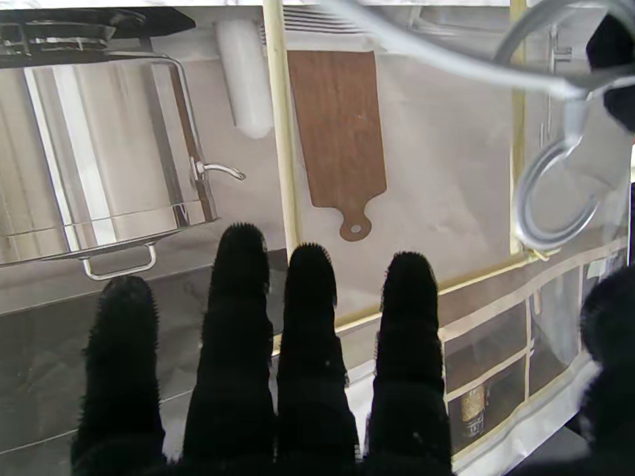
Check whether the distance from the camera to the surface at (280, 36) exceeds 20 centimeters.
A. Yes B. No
A

